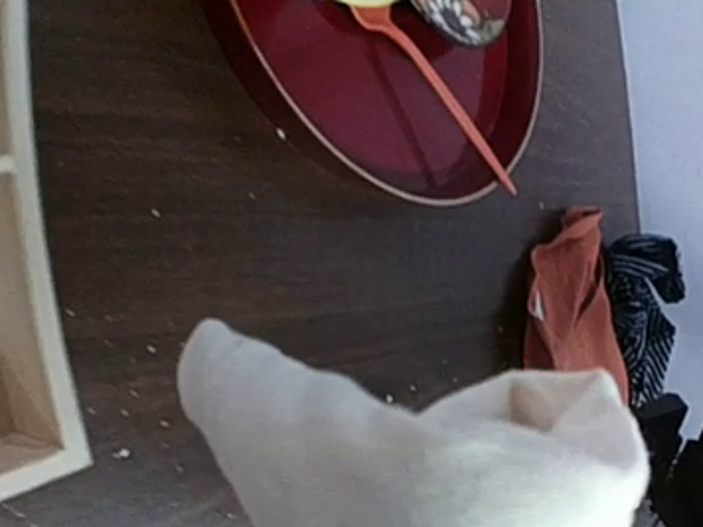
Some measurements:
1. Does pixel <0, 66> lie beyond 30 cm of the camera? Reply YES or NO.
NO.
2. If I'm looking through this camera, how far away is pixel <188, 174>?
About 27.0 cm.
3. How far away from the viewer does pixel <332, 271> sit?
Somewhere near 33.0 cm.
4. If you measured from the camera, would pixel <182, 285> or pixel <644, 12> be closer?
I'd say pixel <182, 285>.
5. Pixel <137, 64> vs pixel <698, 328>: is the first one nearer the camera? Reply YES or NO.
YES.
